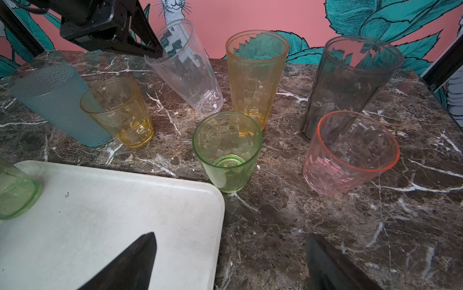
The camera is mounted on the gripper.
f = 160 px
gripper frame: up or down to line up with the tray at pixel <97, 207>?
Down.
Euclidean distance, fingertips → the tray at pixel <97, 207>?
249 mm.
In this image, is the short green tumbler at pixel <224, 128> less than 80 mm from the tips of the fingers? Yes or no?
No.
